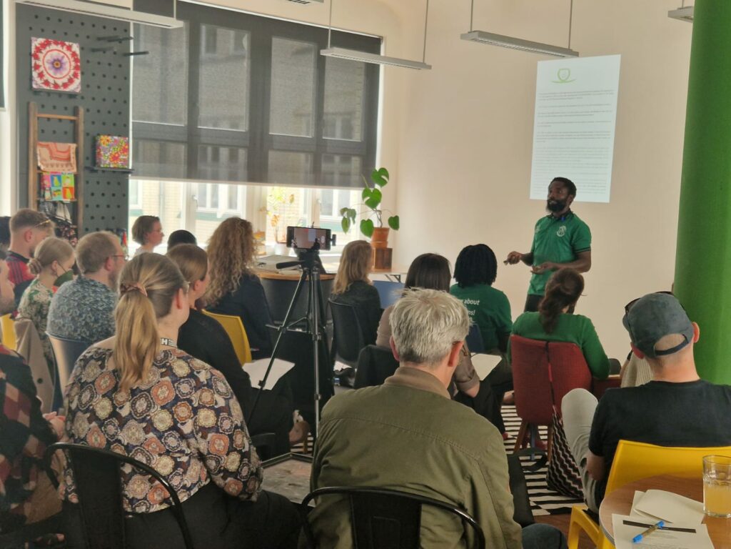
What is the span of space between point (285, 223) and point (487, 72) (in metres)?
2.53

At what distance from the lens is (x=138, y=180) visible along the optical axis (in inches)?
282

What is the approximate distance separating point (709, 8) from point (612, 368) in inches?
85.0

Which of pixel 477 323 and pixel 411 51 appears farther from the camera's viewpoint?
pixel 411 51

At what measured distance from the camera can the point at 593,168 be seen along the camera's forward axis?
6.79m

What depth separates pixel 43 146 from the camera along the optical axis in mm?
6082

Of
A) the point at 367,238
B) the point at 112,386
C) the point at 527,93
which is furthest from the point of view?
the point at 367,238

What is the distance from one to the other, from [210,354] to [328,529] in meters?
1.26

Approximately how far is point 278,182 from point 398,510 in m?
6.67

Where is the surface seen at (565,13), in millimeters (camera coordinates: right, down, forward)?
(1763, -2299, 7035)

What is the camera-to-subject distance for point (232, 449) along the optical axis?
2061 millimetres

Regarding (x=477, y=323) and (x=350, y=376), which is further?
(x=350, y=376)

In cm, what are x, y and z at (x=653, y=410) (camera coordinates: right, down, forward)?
(76, 36, 210)

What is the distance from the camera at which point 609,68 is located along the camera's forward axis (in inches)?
262

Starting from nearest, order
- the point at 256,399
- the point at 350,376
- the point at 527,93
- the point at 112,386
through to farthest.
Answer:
the point at 112,386
the point at 256,399
the point at 350,376
the point at 527,93

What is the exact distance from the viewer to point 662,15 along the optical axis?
623 centimetres

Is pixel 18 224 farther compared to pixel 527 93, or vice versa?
pixel 527 93

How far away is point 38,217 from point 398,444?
3099 millimetres

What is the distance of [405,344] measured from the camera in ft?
6.49

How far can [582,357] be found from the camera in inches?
146

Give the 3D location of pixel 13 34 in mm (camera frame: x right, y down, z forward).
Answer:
(-2623, -1784, 5930)

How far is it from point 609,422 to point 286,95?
21.3 ft

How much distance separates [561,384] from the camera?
3732 mm
